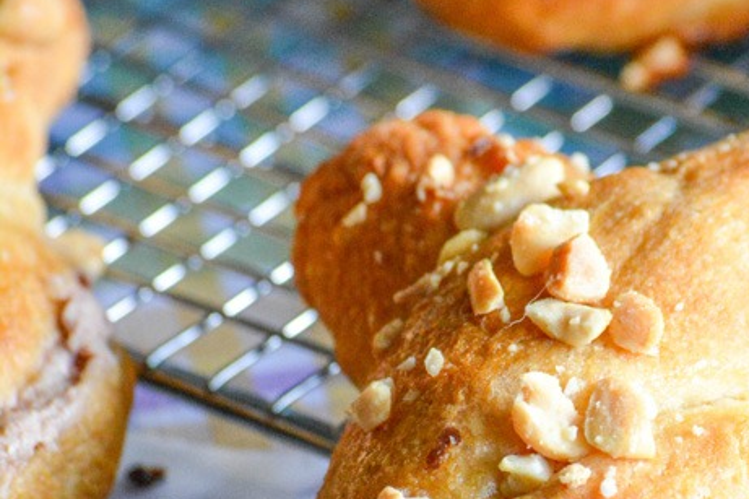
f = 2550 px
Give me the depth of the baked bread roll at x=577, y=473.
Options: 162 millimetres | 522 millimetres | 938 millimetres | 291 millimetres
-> 291 millimetres
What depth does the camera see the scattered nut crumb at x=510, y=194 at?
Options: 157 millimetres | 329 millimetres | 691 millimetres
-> 329 millimetres
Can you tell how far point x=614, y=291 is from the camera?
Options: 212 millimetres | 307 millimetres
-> 307 millimetres
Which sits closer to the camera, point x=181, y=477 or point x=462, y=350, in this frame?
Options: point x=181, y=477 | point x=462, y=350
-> point x=462, y=350
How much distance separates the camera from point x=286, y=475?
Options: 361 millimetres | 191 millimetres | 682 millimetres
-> 361 millimetres
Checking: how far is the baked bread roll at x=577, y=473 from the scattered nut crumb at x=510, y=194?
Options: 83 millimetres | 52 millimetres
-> 52 millimetres
